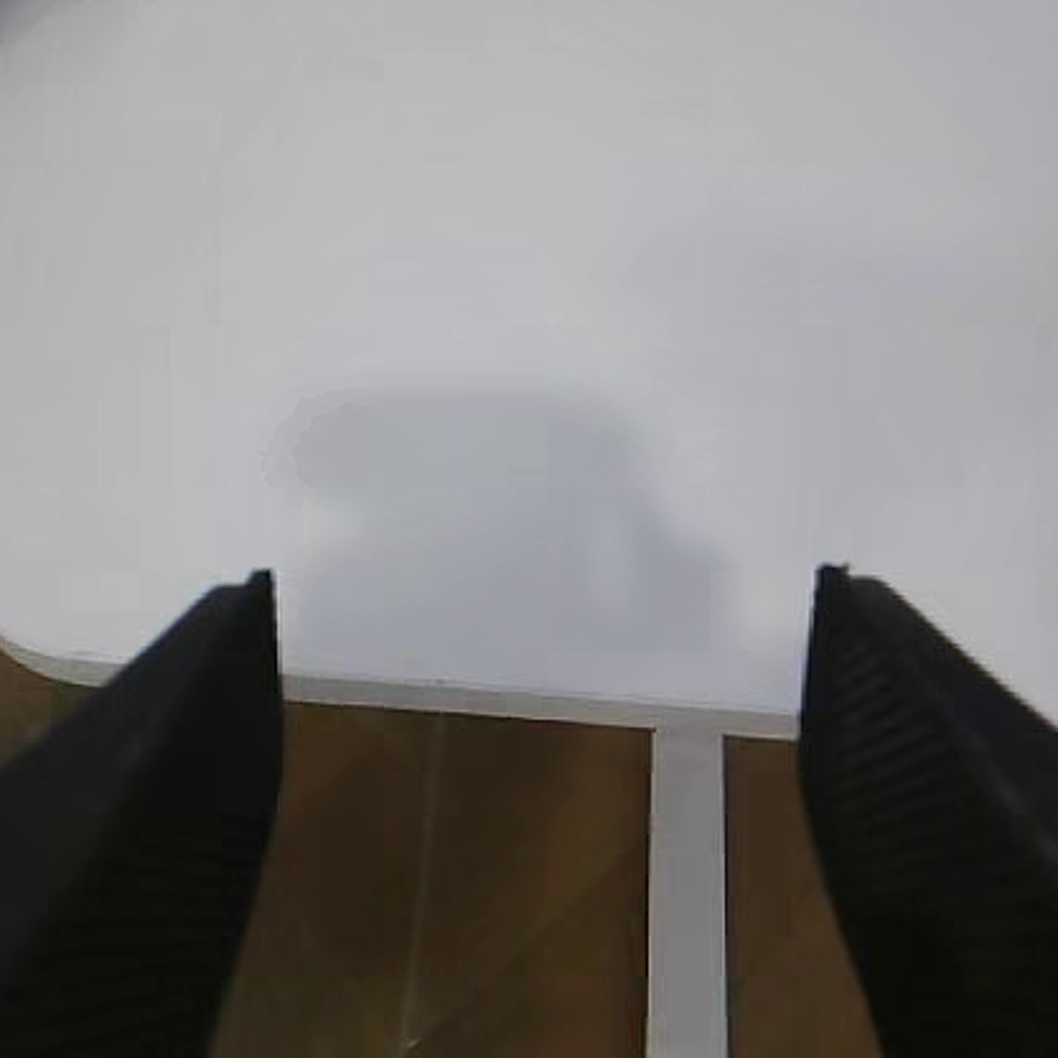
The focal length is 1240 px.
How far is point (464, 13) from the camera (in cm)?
47.9
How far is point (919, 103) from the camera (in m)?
0.47
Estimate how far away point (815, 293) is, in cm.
41.2
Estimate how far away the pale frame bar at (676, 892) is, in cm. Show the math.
Real size ≈ 6.0 cm
Endpoints: (649, 892), (726, 892)
Apparent size = 726 - 649 = 77 px
Depth = focal length · real size / apparent size = 1240 · 6.0 / 77 = 96.6 cm
